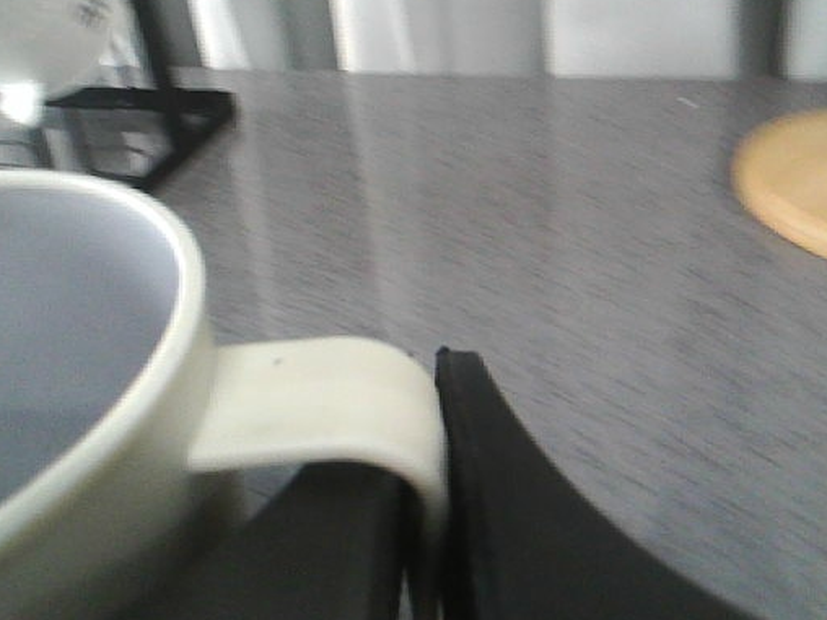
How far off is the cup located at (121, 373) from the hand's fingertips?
1.8 in.
